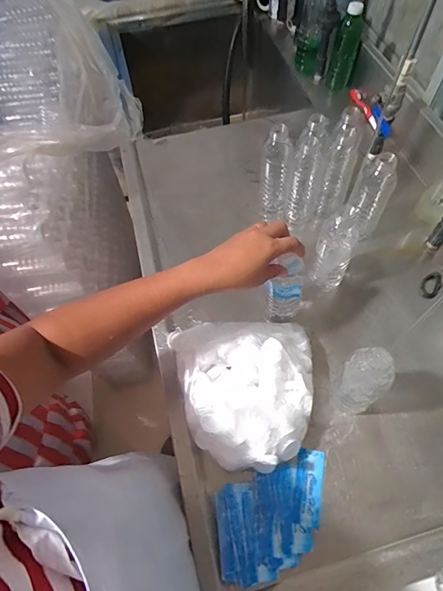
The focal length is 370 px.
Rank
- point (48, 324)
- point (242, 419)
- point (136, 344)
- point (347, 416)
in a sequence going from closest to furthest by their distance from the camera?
point (48, 324), point (242, 419), point (347, 416), point (136, 344)

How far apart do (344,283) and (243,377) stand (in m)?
0.29

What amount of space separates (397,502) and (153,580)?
1.132ft

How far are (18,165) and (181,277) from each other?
453mm

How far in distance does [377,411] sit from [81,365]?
0.42m

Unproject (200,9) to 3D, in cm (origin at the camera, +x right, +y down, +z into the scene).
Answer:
(-7.3, -97.8, 126.6)

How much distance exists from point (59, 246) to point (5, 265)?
11.7 centimetres

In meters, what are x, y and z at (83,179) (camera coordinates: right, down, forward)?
(-0.373, -0.314, 1.005)

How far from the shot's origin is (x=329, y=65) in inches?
36.39

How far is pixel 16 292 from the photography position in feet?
2.86

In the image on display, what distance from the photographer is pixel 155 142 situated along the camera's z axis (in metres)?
0.90

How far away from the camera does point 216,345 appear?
53.5 cm

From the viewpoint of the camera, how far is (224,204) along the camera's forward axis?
2.616 ft

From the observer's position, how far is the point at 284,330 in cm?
57.6

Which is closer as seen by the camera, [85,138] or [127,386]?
[85,138]

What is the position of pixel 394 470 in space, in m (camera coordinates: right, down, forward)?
(0.238, 0.241, 0.510)

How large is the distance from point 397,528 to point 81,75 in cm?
93.4

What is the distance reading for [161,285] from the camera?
429 millimetres

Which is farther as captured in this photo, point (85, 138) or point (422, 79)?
point (422, 79)

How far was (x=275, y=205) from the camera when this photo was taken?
0.77 m

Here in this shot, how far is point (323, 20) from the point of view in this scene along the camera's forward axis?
0.86m

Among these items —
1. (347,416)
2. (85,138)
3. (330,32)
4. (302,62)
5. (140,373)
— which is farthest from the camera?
(140,373)

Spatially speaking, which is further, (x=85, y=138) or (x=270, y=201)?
(x=270, y=201)
